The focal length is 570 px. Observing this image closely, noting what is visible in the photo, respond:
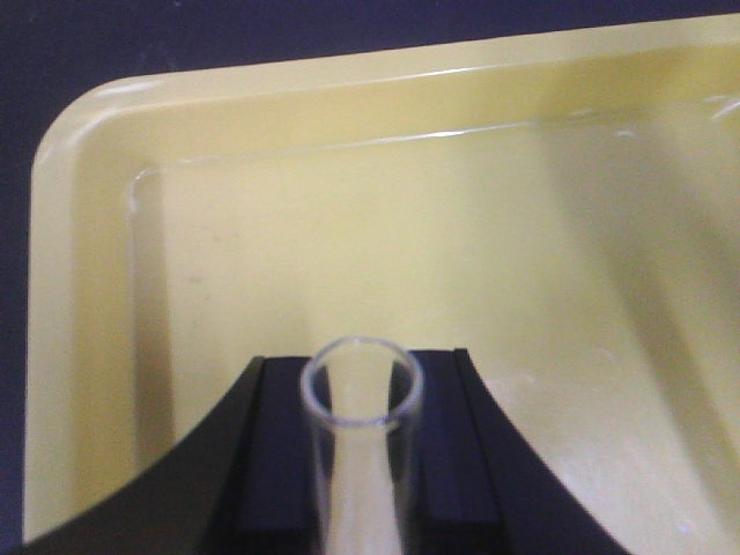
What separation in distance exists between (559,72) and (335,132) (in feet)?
0.299

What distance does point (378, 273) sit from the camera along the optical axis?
0.741 feet

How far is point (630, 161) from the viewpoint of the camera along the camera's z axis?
24.7 centimetres

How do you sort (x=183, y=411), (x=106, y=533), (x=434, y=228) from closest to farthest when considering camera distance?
(x=106, y=533)
(x=183, y=411)
(x=434, y=228)

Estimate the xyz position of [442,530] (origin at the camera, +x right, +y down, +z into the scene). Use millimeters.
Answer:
(10, 33, 69)

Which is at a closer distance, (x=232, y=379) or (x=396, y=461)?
(x=396, y=461)

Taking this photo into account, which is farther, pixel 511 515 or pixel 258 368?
pixel 258 368

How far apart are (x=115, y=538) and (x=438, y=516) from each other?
0.037 m

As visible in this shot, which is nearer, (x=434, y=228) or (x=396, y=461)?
(x=396, y=461)

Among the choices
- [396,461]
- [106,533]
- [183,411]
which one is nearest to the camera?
[106,533]

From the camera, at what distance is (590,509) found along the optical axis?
20.2cm

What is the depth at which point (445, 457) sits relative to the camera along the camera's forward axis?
80 mm

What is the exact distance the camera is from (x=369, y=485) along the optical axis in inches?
3.91

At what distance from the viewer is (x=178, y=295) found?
218 millimetres

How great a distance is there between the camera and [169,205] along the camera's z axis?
0.228 metres

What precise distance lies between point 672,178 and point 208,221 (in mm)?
195

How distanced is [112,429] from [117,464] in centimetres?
1.1

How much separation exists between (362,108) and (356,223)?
0.150 feet

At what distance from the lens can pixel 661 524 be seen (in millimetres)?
201

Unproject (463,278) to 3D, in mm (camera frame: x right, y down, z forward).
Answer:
(42, 10, 227)

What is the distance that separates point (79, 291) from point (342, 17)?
16.6 centimetres

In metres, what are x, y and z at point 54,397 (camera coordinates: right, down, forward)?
(-0.093, 0.044, 0.176)

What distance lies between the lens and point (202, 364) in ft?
0.690
